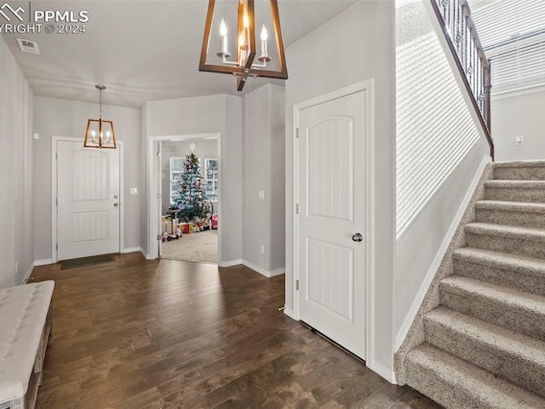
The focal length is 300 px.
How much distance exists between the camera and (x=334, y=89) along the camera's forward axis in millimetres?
2489

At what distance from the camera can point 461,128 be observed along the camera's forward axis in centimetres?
263

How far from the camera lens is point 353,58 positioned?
2310 mm

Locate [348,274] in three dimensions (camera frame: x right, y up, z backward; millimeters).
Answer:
(618, -562, -2410)

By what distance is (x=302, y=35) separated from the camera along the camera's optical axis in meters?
2.79

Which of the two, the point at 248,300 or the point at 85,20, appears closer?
the point at 85,20

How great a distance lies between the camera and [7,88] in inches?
117

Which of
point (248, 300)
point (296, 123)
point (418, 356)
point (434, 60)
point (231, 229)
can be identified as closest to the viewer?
point (418, 356)

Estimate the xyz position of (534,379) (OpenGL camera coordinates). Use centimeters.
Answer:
(141, -94, -159)

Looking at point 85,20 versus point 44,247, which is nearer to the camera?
point 85,20

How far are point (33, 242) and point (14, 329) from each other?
3722 mm

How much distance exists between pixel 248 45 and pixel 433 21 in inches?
72.2

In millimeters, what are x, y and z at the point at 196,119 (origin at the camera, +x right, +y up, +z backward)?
(-1255, 1399, -4935)

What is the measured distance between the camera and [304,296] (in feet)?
9.46

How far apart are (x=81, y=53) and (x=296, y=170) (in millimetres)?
2634

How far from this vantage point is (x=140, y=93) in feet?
15.2

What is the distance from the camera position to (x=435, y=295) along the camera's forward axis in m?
2.23

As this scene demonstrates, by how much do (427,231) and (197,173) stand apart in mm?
6635

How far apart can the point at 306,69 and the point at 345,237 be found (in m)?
1.60

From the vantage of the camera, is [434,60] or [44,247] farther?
[44,247]

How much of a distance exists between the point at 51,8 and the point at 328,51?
229cm

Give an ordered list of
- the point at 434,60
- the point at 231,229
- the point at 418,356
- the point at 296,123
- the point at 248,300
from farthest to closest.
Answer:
the point at 231,229 → the point at 248,300 → the point at 296,123 → the point at 434,60 → the point at 418,356

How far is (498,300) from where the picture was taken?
1.92 m
